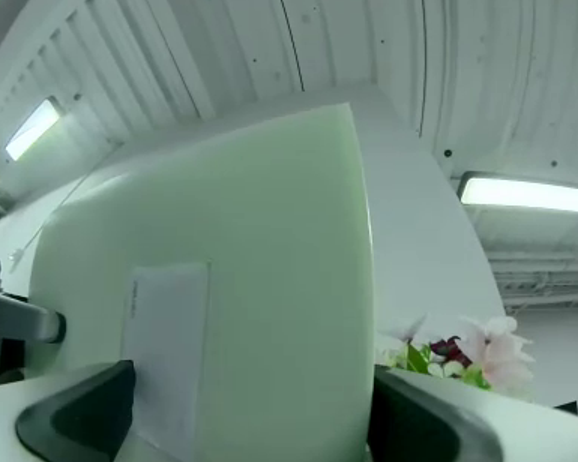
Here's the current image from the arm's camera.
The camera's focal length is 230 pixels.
[request] Compute the depth of the point at (56, 161) in camera coordinates. Round it.
[reply] roughly 153 centimeters
[request] Compute the depth of the point at (167, 236) in camera coordinates. Round it.
[reply] roughly 10 centimeters
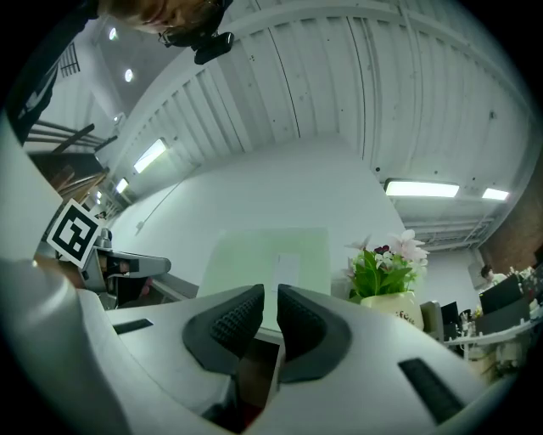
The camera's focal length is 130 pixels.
[request] Compute the depth of the point at (165, 155) in camera coordinates. Round it.
[reply] roughly 160 centimeters
[request] Compute the depth of the board at (271, 255) in camera coordinates. Round it.
[reply] roughly 31 centimeters
